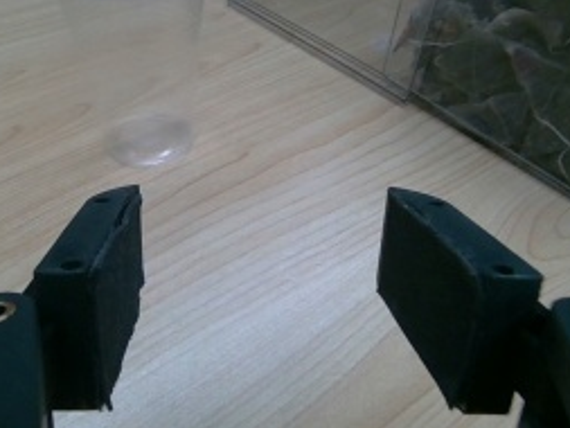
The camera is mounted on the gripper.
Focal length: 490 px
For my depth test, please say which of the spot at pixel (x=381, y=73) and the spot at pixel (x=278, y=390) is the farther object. spot at pixel (x=381, y=73)
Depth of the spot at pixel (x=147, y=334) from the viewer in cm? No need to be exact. 18
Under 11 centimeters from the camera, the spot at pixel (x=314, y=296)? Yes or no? No.
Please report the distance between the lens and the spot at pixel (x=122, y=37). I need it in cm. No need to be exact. 19
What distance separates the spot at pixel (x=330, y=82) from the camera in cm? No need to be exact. 32
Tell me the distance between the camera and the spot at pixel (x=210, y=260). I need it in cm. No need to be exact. 21
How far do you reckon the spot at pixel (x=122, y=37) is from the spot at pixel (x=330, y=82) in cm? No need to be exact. 16
